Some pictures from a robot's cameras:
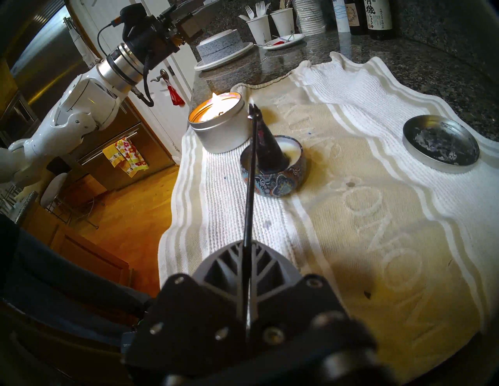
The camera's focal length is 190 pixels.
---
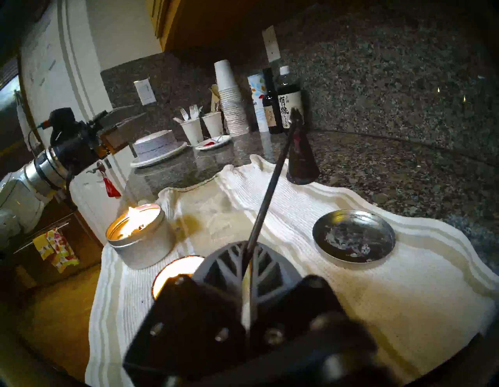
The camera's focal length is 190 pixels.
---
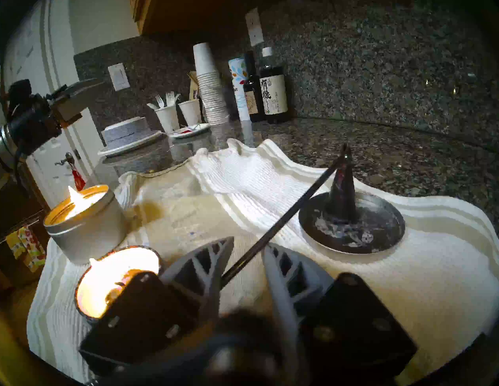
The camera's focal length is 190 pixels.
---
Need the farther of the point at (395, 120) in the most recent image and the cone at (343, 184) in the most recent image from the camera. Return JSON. {"answer": "point at (395, 120) in the most recent image"}
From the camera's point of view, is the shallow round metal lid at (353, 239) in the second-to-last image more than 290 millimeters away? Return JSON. {"answer": false}
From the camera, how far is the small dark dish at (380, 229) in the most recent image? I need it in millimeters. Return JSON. {"answer_mm": 140}
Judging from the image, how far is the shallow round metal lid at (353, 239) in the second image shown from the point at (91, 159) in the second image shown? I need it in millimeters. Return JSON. {"answer_mm": 401}
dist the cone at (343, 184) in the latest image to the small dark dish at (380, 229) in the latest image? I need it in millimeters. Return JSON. {"answer_mm": 46}
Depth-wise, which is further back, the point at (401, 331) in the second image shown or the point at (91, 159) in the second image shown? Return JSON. {"answer": "point at (91, 159) in the second image shown"}
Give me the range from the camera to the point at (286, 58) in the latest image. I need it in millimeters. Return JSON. {"answer_mm": 509}
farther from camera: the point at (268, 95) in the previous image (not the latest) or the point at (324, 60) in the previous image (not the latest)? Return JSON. {"answer": "point at (268, 95) in the previous image (not the latest)"}
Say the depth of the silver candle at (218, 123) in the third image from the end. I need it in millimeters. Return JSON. {"answer_mm": 231}
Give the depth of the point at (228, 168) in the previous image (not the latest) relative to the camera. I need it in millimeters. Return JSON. {"answer_mm": 427}
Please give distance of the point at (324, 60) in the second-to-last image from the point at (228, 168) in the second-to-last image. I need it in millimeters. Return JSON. {"answer_mm": 388}
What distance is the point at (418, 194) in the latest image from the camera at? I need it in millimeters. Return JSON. {"answer_mm": 175}
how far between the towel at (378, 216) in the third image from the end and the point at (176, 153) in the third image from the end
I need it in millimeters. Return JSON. {"answer_mm": 1982}
